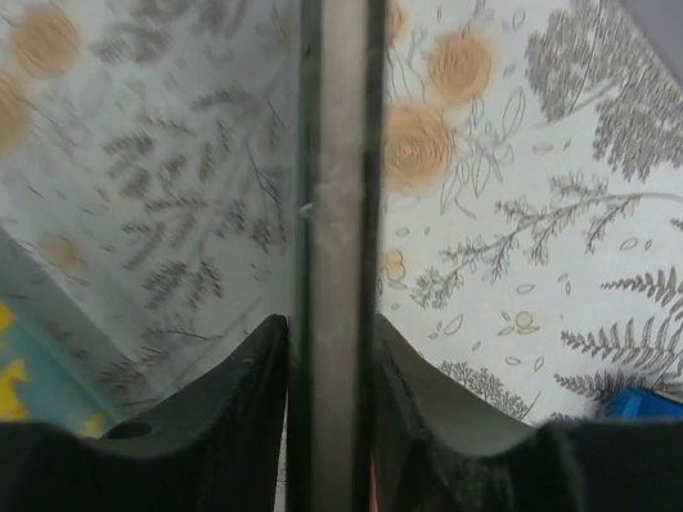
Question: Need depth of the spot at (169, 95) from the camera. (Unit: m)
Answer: Estimated at 0.234 meters.

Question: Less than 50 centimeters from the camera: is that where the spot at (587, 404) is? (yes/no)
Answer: Yes.

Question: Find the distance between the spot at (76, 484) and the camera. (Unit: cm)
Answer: 3.5 centimeters, roughly.

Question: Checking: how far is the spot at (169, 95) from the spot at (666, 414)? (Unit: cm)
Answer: 24.9 centimeters or so.

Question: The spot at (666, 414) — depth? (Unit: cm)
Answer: Close to 23.4 centimeters.

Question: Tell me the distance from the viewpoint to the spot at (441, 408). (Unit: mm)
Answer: The spot at (441, 408) sits about 83 millimeters away.

